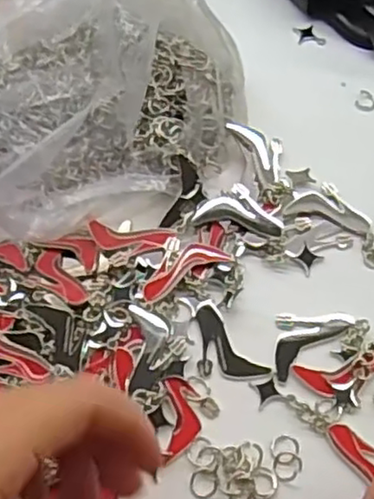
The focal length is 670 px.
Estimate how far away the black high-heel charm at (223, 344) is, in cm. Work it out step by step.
Edges: (201, 302), (267, 376)
Actual size ≈ 4.8 cm
Size in pixels = sqrt((267 - 201)^2 + (376 - 302)^2) = 99 px
Distance from the camera = focal length * actual size / size in pixels = 670 * 4.8 / 99 = 32.5 cm
